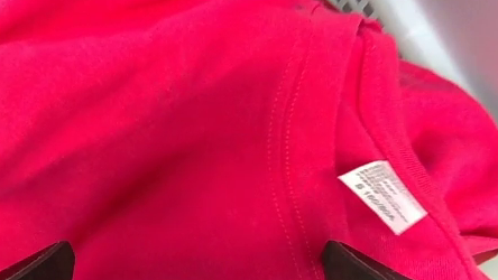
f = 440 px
Question: how long is the white label actually, not in the image
a) 1.4 centimeters
b) 2.9 centimeters
c) 0.7 centimeters
Answer: b) 2.9 centimeters

Question: Looking at this photo, what's the depth of the white label?
a) 15.3 centimeters
b) 25.6 centimeters
c) 42.9 centimeters
d) 71.8 centimeters
Answer: a) 15.3 centimeters

Question: Let me know the depth of the cloth near (143, 102).
a) 3.6 centimeters
b) 7.2 centimeters
c) 14.7 centimeters
Answer: c) 14.7 centimeters

